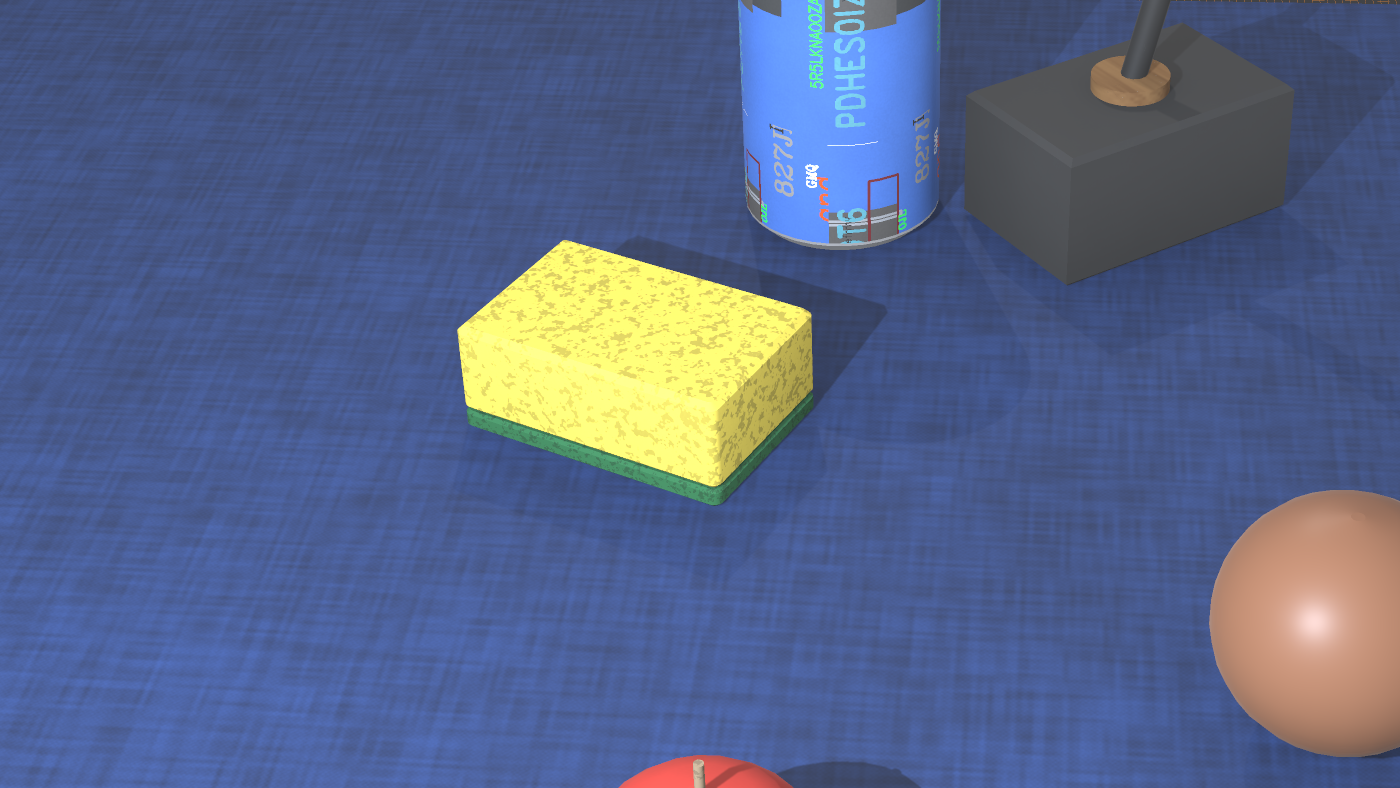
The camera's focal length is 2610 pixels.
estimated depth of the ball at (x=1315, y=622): 24.6 inches
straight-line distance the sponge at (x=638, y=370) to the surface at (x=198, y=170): 10.0 inches
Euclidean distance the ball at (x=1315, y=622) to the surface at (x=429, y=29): 20.1 inches
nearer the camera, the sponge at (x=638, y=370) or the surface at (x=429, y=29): the sponge at (x=638, y=370)
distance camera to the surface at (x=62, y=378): 32.7 inches
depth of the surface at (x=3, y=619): 28.8 inches
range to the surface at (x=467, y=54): 39.4 inches
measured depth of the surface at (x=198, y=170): 36.9 inches
